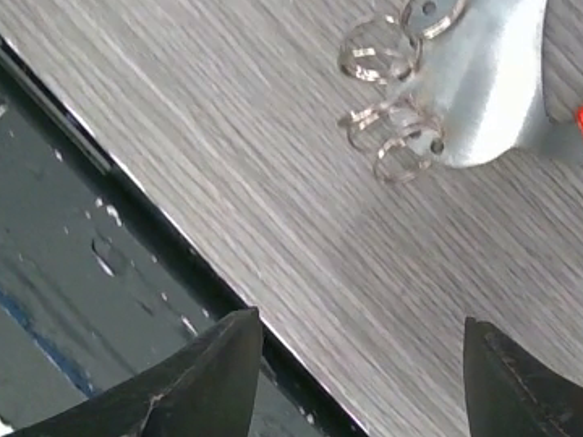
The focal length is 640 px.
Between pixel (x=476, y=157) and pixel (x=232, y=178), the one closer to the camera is pixel (x=476, y=157).
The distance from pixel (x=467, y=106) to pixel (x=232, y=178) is 8 cm.
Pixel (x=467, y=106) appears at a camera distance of 19 cm.
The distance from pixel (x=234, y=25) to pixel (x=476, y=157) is 9 cm.
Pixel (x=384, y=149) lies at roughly 20 cm from the camera.
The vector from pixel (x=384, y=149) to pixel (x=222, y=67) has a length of 6 cm.
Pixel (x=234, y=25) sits 21 cm from the camera.
